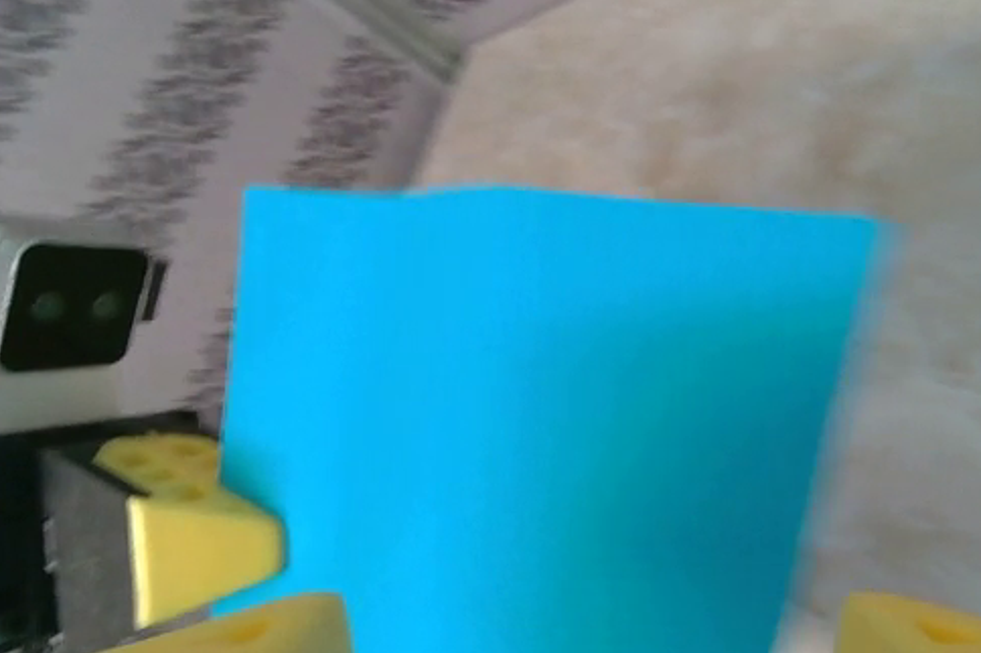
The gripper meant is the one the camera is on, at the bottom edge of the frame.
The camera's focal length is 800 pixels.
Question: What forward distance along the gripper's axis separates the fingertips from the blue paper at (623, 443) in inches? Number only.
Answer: 1.5

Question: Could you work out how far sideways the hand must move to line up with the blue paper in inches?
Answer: right 0.2

